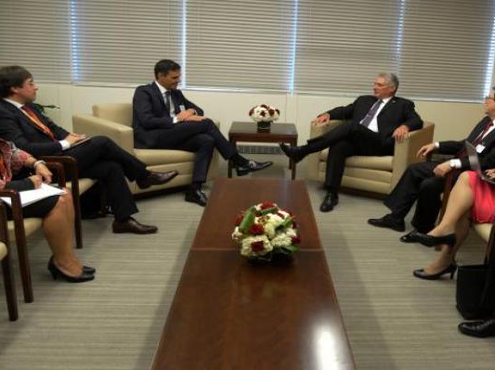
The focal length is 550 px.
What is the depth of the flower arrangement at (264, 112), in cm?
520.3
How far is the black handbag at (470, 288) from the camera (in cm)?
283.0
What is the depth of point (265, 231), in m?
2.459
